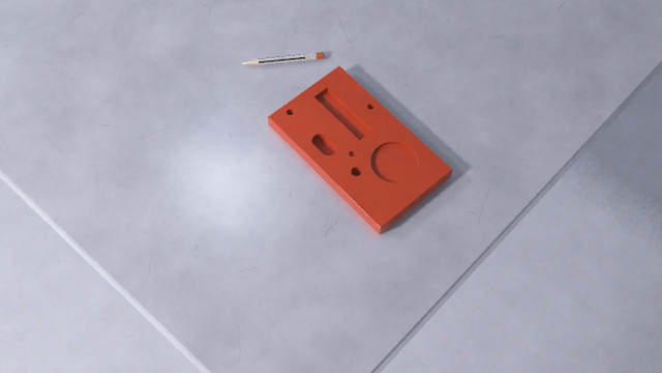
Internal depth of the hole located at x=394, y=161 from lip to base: 4mm
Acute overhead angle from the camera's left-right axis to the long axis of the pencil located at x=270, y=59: 8 deg
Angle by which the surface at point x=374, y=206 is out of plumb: 90 deg
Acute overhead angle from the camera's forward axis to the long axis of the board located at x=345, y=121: 43 deg
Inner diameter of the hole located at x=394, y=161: 49mm
